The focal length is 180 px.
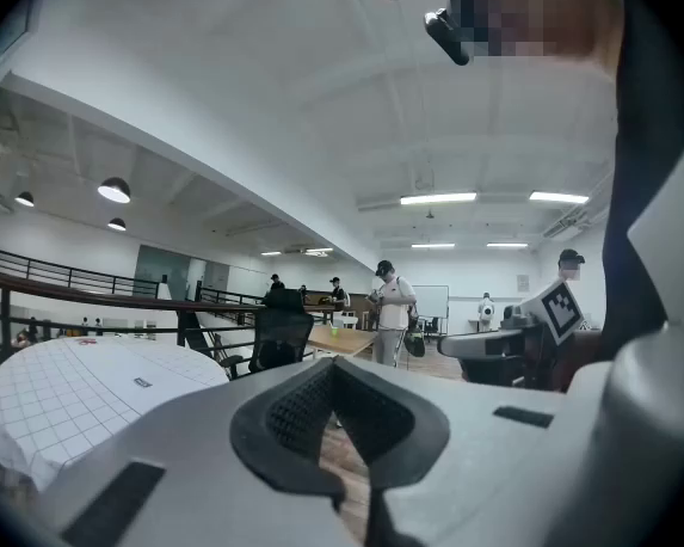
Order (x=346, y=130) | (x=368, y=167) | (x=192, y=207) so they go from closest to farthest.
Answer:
(x=346, y=130), (x=368, y=167), (x=192, y=207)

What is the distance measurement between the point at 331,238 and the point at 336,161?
1.57 meters

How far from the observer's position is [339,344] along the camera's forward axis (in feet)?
5.14

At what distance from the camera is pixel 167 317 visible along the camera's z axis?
3662 millimetres

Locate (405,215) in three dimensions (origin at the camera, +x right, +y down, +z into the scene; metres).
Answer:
(1.774, -1.613, 4.751)

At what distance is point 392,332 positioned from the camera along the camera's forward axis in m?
1.92

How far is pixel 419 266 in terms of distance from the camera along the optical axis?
19.861ft

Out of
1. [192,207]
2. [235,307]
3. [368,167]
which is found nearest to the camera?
[235,307]

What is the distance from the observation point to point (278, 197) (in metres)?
2.10

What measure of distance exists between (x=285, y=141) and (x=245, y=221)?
456.1cm

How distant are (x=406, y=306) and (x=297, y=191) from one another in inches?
84.60

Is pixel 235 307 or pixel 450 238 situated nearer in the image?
pixel 235 307

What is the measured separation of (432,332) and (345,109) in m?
6.22

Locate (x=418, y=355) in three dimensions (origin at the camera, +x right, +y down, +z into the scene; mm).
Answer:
(1049, 1115, 2238)

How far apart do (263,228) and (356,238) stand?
374.9 centimetres

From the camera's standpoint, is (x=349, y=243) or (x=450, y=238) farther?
(x=450, y=238)

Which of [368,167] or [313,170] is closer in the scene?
[313,170]

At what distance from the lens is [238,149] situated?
149.8 cm

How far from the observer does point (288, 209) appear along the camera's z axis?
2.26 metres

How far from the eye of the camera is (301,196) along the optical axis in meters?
2.51

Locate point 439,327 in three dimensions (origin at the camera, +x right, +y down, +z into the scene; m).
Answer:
(3.239, 1.789, 5.423)

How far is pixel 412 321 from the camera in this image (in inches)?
84.35

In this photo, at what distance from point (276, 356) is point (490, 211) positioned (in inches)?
223.10
